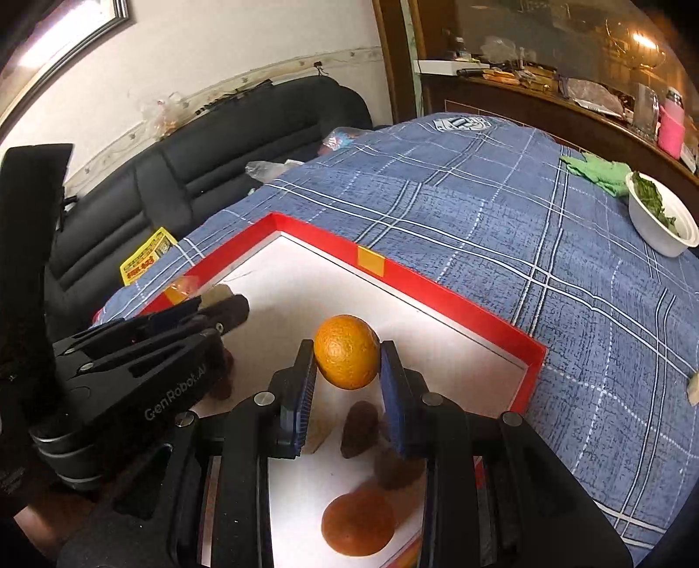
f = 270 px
In this picture, how far from the camera is the brown round fruit near [398, 468]? 0.114m.
distance from camera to the spot at [297, 88]? 0.914m.
At what distance from the camera does the orange near [347, 351] appear? 0.101m.
From where this photo was taken, how far away is the date near [361, 426]? 0.133m.
